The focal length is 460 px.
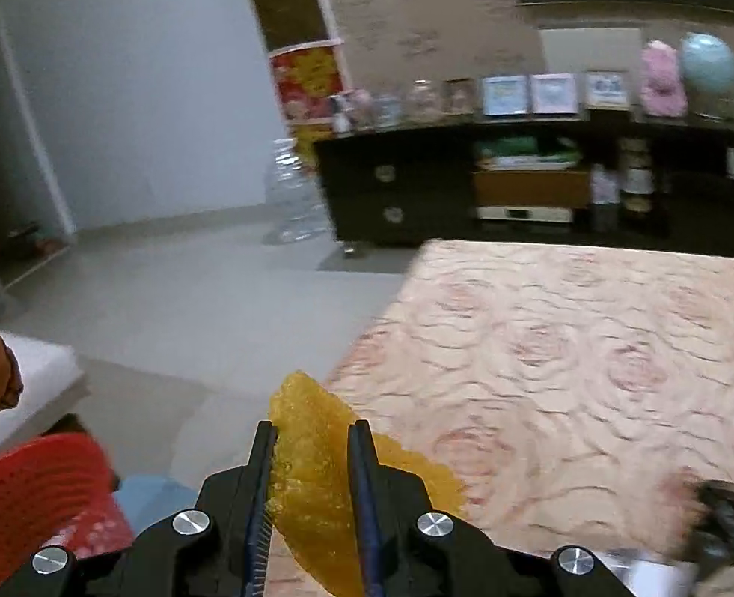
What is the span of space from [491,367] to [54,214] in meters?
3.940

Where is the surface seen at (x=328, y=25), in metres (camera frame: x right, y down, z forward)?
(-0.127, -1.110, 1.637)

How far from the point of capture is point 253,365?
1.206 metres

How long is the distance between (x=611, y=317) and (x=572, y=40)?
135.2 cm

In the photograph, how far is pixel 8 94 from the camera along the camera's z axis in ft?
8.766

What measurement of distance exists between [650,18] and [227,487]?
176.1 cm

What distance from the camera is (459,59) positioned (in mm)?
1538

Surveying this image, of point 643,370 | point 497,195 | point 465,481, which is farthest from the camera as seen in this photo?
point 497,195

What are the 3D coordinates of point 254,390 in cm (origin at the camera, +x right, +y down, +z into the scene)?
(-28.1, 23.0, 111.5)

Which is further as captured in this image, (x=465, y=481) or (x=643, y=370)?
(x=643, y=370)

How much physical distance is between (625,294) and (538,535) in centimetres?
31.0

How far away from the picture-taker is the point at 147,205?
269.1 cm

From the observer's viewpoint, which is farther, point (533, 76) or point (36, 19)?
point (36, 19)

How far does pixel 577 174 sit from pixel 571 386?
3.487 feet

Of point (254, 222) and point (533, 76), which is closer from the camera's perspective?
point (533, 76)

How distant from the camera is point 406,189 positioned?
1.429m

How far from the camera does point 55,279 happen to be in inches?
99.89

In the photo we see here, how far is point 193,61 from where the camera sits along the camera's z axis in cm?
199.3

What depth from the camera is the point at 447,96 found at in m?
1.308

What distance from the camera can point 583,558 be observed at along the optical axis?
65mm

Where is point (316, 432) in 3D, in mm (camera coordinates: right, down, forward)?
(-13, 36, 119)

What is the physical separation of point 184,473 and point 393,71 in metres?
1.571

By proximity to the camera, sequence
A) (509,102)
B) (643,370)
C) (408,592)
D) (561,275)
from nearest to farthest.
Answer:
(408,592) → (643,370) → (561,275) → (509,102)
